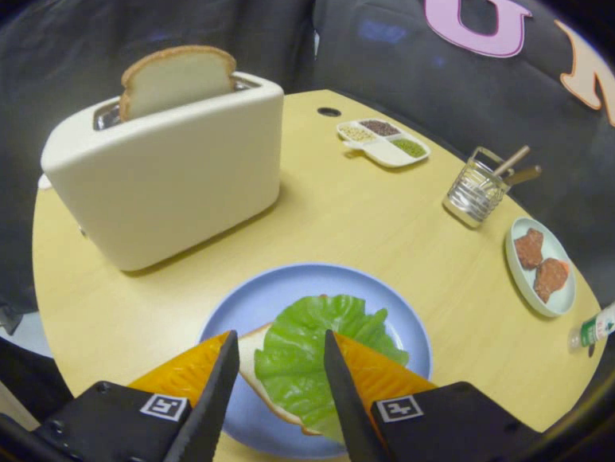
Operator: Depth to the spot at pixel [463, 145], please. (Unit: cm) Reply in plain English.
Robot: About 58.2 centimetres from the camera.
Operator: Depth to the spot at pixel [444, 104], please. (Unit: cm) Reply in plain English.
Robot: About 54.8 centimetres from the camera.
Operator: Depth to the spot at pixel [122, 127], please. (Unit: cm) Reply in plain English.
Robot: About 13.4 centimetres from the camera.
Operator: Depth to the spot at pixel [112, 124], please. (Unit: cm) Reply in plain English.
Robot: About 16.3 centimetres from the camera.
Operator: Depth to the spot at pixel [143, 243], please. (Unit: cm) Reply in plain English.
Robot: About 21.2 centimetres from the camera.
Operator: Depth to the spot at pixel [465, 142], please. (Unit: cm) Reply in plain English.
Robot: About 57.0 centimetres from the camera.
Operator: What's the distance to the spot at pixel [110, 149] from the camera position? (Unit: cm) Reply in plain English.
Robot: 12.9 centimetres from the camera.
